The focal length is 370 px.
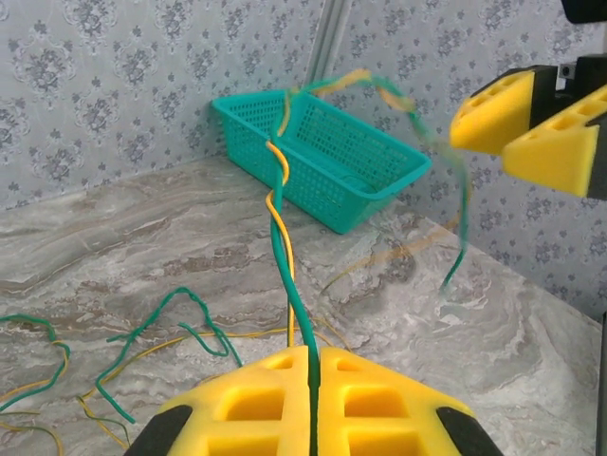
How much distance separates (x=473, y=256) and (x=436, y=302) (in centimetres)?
18.0

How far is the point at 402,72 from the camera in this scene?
74.4cm

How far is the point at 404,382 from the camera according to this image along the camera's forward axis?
0.237 feet

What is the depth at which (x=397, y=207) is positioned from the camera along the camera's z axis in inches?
29.12

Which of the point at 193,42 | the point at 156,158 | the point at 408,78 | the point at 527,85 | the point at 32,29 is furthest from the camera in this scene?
the point at 408,78

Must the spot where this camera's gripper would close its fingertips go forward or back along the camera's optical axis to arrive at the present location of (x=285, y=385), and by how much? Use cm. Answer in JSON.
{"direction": "back", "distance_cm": 2.1}

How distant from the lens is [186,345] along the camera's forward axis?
0.389 meters

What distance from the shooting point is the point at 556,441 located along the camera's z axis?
0.417 m

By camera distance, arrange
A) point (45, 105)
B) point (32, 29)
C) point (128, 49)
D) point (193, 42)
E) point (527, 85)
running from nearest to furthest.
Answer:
point (527, 85) → point (32, 29) → point (45, 105) → point (128, 49) → point (193, 42)

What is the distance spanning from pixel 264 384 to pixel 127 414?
12.53 inches

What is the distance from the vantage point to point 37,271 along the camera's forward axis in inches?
16.13

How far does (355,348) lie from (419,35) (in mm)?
590

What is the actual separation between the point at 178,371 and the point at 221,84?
49.5 cm

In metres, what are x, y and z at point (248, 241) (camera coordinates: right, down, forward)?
(-0.086, 0.019, 0.544)

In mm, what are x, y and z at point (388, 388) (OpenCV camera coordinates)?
(15, 30, 71)

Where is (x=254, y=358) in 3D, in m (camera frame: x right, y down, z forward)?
(-0.057, 0.139, 0.399)

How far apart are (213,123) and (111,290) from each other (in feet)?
1.284

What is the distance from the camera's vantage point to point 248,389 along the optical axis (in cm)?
7.1

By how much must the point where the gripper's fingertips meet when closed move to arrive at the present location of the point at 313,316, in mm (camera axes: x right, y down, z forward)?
(5, 75, 372)

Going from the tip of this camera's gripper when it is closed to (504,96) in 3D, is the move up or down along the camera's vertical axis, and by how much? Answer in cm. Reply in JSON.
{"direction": "up", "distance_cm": 11.8}

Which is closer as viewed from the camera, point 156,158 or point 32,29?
point 32,29

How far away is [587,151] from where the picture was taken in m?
0.164

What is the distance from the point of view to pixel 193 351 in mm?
385

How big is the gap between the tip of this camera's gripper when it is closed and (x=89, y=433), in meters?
0.309

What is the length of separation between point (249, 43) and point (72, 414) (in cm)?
60.6

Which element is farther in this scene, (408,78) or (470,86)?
(408,78)
